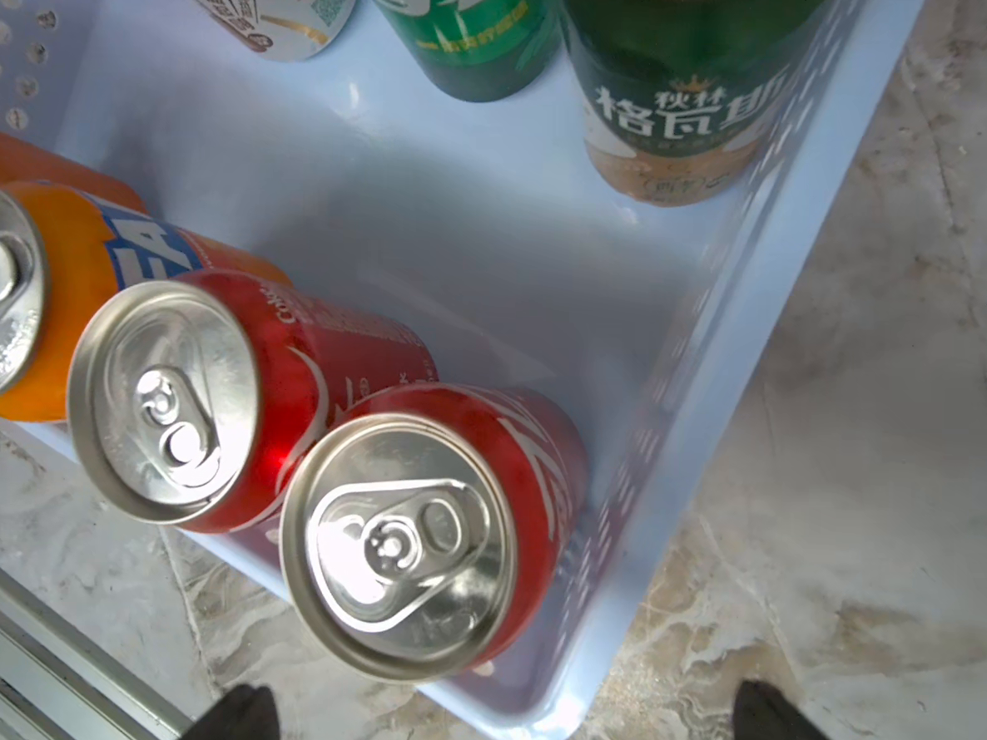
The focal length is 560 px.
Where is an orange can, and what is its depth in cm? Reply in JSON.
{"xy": [8, 262], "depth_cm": 14.4}
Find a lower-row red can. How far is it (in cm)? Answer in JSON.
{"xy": [435, 494], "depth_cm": 11.9}
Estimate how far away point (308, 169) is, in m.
0.250
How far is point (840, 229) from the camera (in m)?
0.203
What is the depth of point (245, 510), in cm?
14.0
